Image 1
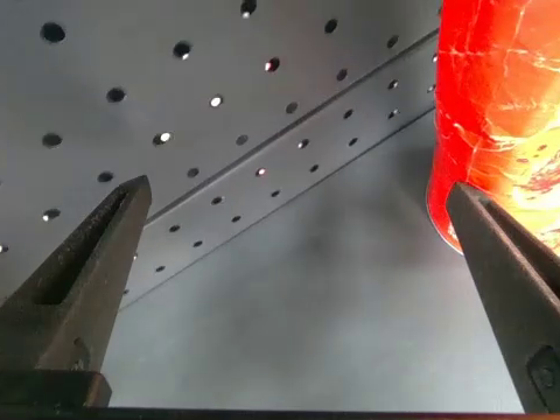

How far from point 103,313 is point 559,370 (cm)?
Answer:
Approx. 10 cm
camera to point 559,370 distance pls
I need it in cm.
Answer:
Approx. 8 cm
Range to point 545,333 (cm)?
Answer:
Approx. 8 cm
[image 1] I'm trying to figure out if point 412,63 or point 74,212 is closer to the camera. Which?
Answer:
Point 74,212
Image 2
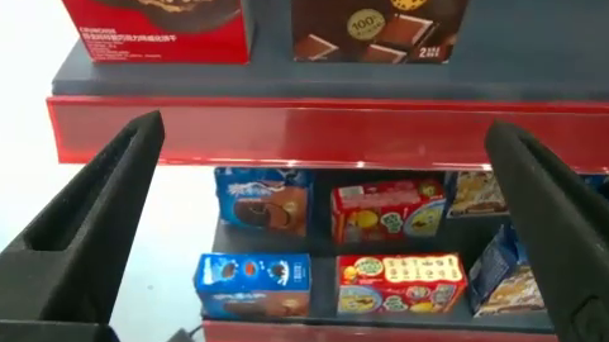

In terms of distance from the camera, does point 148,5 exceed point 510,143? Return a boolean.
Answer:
True
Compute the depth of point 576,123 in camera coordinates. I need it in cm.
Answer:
Approx. 23 cm
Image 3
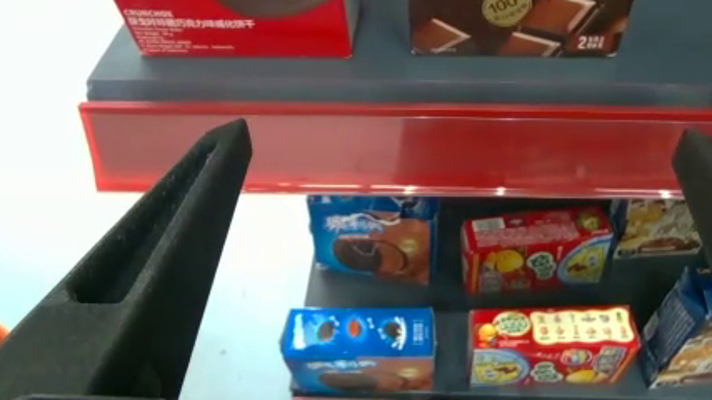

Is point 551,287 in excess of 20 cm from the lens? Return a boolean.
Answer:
True
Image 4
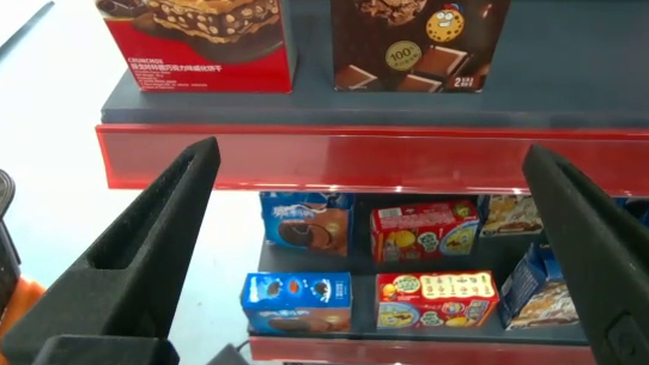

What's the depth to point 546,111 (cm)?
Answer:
Approx. 22 cm
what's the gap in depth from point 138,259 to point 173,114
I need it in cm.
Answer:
Approx. 15 cm
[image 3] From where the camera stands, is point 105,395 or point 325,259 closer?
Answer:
Point 105,395
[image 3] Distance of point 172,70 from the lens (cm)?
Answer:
Approx. 24 cm
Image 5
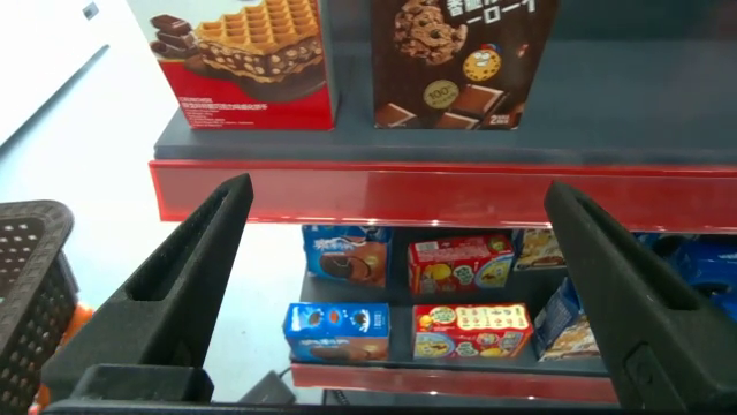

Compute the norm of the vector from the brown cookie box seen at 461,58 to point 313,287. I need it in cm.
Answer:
Approx. 47 cm
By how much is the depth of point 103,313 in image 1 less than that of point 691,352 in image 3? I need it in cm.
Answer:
35 cm
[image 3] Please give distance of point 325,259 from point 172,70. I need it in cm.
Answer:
Approx. 39 cm
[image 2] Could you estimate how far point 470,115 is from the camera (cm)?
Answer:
Approx. 23 cm
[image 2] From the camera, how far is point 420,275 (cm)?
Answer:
Approx. 49 cm
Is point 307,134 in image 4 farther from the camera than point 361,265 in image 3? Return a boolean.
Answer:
False
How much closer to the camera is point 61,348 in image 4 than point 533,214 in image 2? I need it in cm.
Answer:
4 cm
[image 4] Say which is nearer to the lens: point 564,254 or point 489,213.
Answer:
Point 564,254
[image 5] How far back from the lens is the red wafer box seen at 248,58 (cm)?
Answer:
Approx. 21 cm
